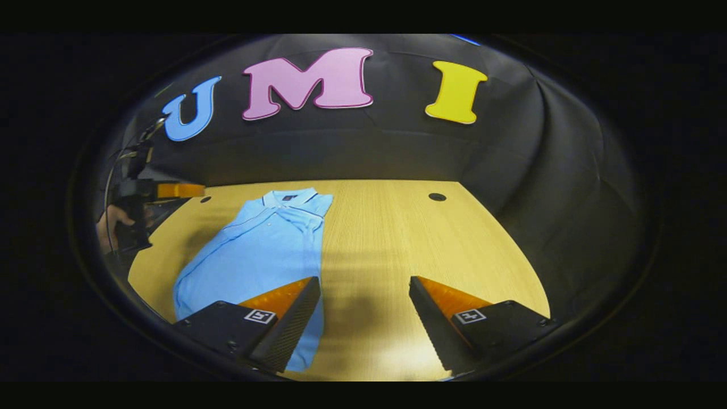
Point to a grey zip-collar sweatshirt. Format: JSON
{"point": null}
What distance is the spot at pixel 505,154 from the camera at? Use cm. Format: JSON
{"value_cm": 54.5}
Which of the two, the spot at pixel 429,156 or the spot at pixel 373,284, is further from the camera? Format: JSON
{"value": "spot at pixel 429,156"}
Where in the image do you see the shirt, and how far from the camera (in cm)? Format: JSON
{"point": [255, 249], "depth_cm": 35.3}
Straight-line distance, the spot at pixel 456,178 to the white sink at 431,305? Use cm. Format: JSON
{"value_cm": null}
